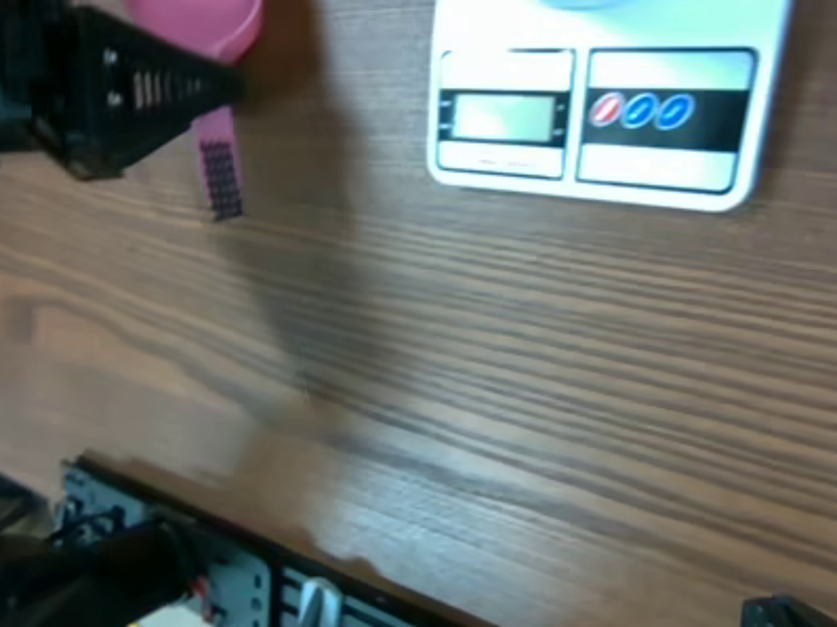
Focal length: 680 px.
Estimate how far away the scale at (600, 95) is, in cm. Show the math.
Actual size ≈ 15.1 cm
Edge pixels: (432, 92), (770, 107)
Size in pixels = √((770 - 432)² + (107 - 92)²) = 338 px
Distance from the camera = focal length · actual size / size in pixels = 680 · 15.1 / 338 = 30.4 cm
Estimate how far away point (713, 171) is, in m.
0.277
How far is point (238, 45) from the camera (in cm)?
37.9
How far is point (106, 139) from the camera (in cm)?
32.8
